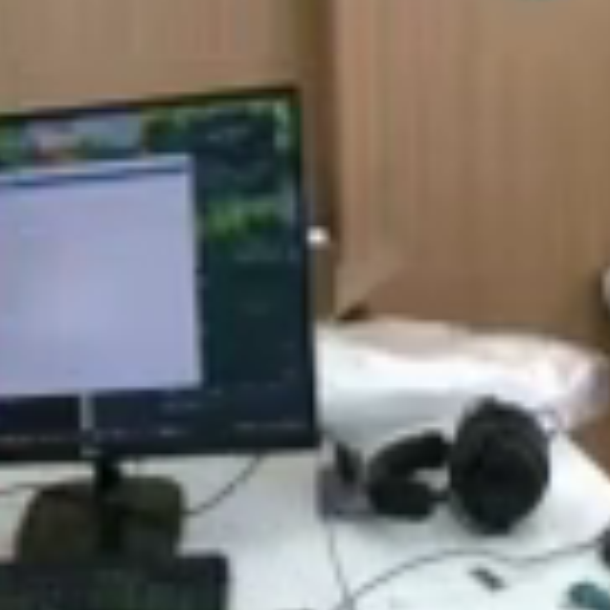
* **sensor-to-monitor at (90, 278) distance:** 1.07 m
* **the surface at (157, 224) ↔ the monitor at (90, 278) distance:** 0.09 m
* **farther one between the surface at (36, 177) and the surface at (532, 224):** The surface at (532, 224)
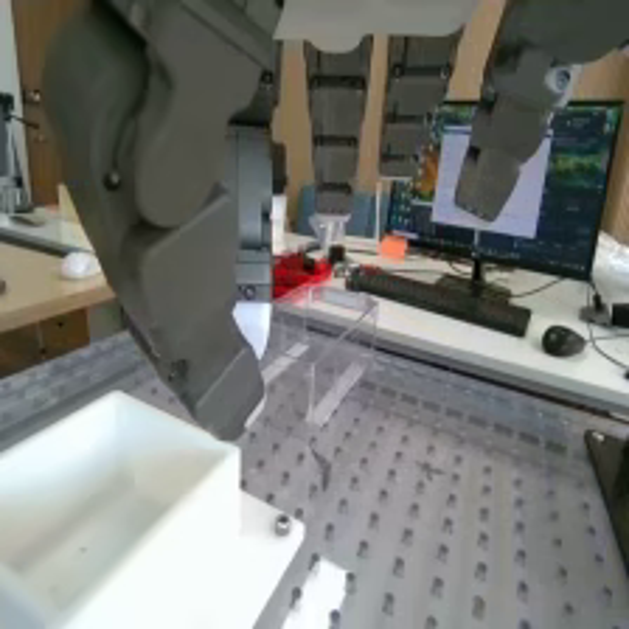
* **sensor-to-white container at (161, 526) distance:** 0.17 m
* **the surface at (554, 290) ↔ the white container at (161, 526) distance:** 1.31 m
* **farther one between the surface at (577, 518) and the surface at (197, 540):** The surface at (577, 518)
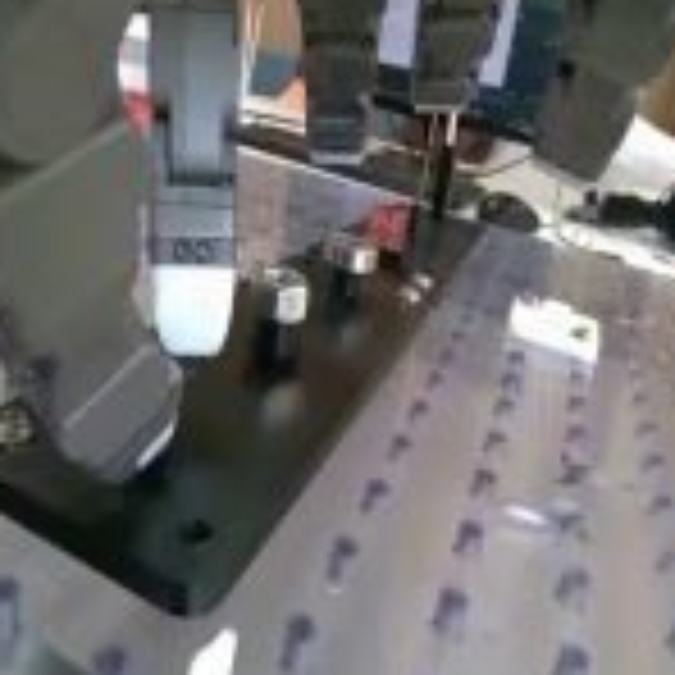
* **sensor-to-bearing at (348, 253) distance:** 0.26 m
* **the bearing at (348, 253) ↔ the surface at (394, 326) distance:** 0.03 m
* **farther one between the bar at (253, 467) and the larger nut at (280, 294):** The larger nut
